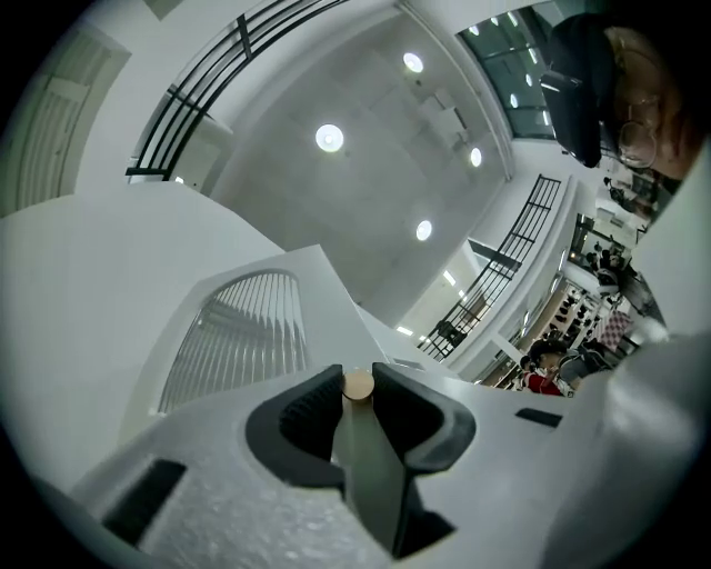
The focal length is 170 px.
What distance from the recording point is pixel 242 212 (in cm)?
351.1

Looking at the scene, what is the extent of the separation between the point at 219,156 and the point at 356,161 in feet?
9.991

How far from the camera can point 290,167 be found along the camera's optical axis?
11.069ft

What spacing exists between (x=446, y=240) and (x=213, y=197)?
6.643 m

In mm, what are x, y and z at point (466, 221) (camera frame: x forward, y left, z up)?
(5292, -4037, 2259)

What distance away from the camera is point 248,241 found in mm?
1285

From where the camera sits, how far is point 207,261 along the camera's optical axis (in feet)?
2.341

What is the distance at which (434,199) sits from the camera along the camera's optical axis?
472.0cm

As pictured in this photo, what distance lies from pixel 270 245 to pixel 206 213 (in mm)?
683

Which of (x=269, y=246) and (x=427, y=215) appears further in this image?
(x=427, y=215)

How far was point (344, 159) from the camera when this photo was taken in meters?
3.603

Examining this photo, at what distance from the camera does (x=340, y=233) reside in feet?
15.186

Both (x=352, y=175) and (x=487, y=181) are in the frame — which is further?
(x=487, y=181)

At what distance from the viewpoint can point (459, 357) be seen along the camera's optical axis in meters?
3.698

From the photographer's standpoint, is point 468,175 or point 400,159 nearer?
point 400,159

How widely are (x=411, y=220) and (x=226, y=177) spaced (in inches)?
193.44

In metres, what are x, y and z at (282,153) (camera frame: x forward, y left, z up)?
(3.148, 1.691, 3.013)

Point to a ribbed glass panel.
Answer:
(239, 335)
